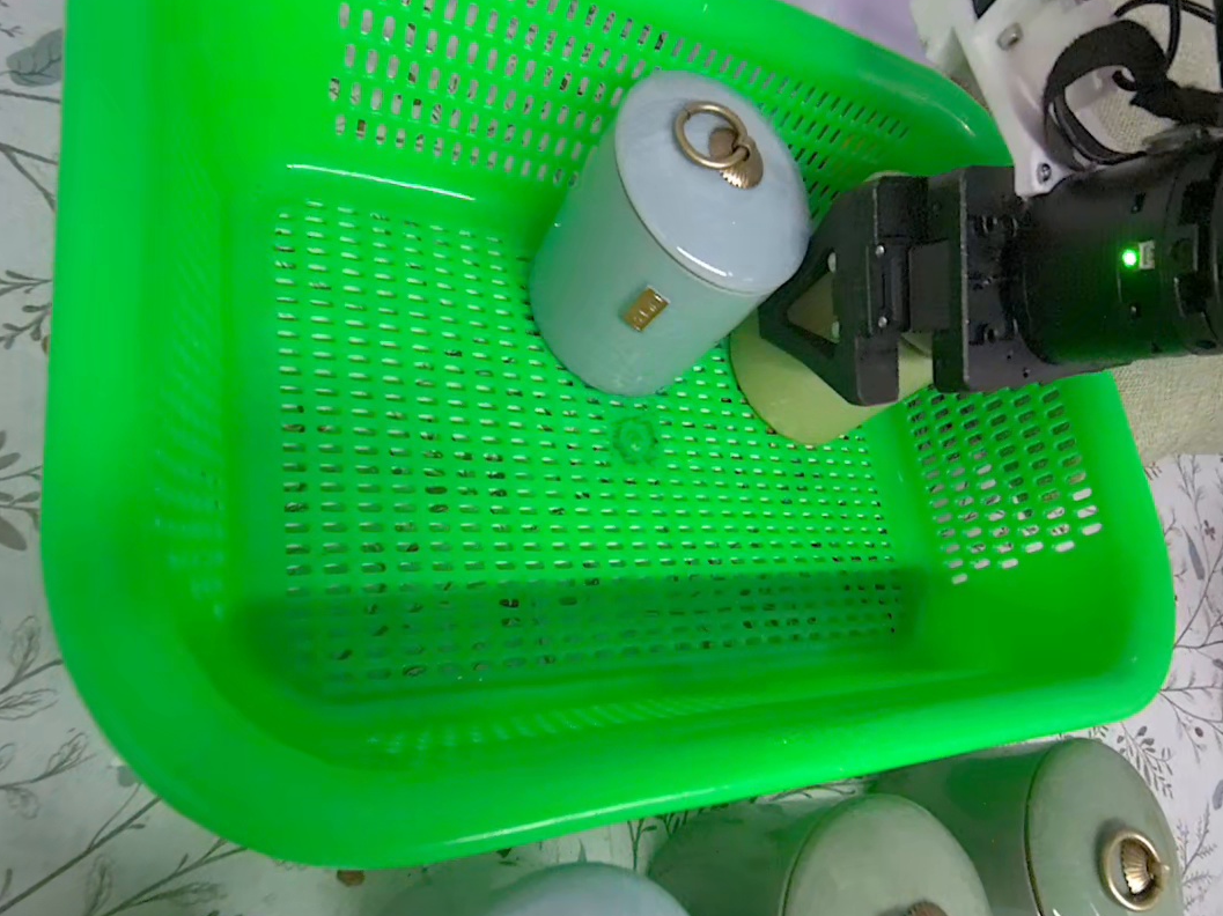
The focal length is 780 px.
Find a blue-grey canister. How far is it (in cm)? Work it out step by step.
Position in the image: (664, 244)
Edge pixels: (572, 184), (763, 300)
Span in pixels = √((763 - 572)² + (300 - 184)²) = 223 px
Real span ≈ 7.8 cm
Depth = focal length · real span / span in pixels = 780 · 7.8 / 223 = 27.3 cm
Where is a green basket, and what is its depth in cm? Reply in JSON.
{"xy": [664, 795], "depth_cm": 18.0}
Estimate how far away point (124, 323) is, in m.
0.158
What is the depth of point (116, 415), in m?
0.152
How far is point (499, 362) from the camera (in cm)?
30.7
